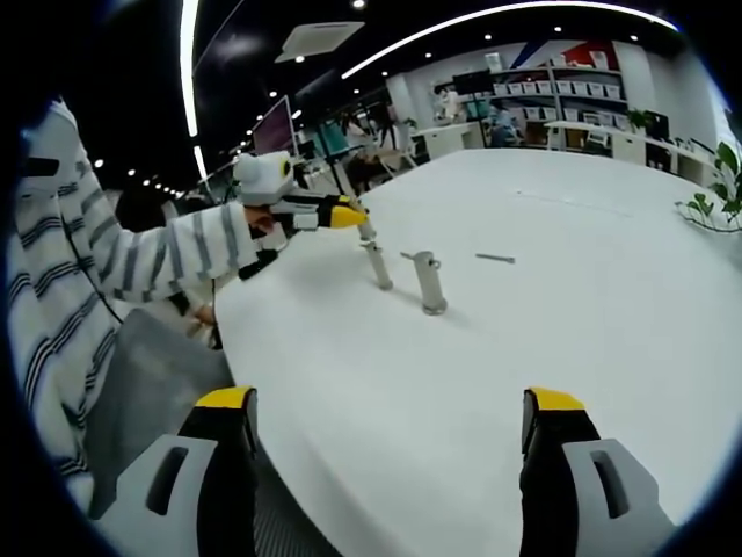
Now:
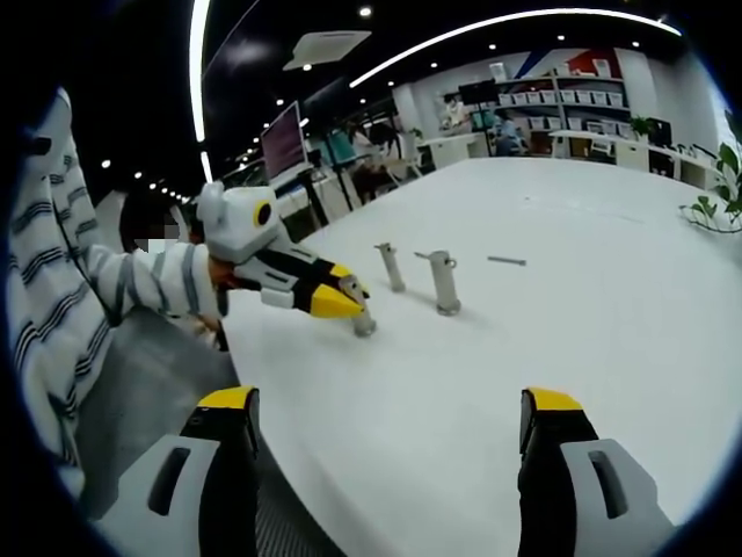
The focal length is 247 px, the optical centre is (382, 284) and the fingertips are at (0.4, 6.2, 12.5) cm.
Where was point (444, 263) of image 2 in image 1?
[428, 264]
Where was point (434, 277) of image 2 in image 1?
[418, 277]
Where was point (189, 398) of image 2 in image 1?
[187, 398]
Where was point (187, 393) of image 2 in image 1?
[184, 393]
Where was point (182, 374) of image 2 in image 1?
[179, 373]
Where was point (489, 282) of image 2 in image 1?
[477, 281]
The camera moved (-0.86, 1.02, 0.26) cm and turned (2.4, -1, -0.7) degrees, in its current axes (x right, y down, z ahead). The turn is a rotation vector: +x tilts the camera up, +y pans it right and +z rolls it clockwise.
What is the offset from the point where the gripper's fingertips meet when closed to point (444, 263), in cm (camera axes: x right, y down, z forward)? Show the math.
In image 1: (428, 264)
Lens distortion: small
Without the rotation = (428, 264) rotated by (-2.4, 1, 0.7) degrees = (433, 275)
Disparity in y = 275 - 263 = 12 px
Pixels from centre = 275 - 284 = -9 px
Depth = (focal length * move down - pixels from centre * move ahead) / disparity = (247 * 1.02 - (-9) * 0.26) / 12 = (251.94 - (-2.34)) / 12 = 254.28 / 12 = 21.2 cm
Right of the camera ≈ 5.5 cm
Down from the camera ≈ -1.8 cm
From the fingertips = (right, down, depth) - fingertips = (5.5, -1.8, 21.2) - (0.4, 6.2, 12.5) = (5.1, -8.0, 8.7) cm
Between the fingers? no
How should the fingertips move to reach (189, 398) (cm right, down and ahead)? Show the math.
In image 1: (187, 398)
Lens distortion: too large to triangulate
Estimated depth ≈ 18.7 cm
Right of the camera ≈ -21.2 cm
Down from the camera ≈ 12.6 cm
From the fingertips = (right, down, depth) - fingertips = (-21.2, 12.6, 18.7) - (0.4, 6.2, 12.5) = (-21.6, 6.4, 6.2) cm
Between the fingers? no
